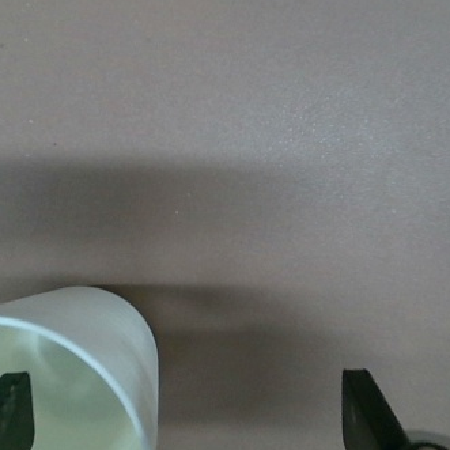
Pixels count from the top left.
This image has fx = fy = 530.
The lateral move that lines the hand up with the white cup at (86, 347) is 2.1 cm left.
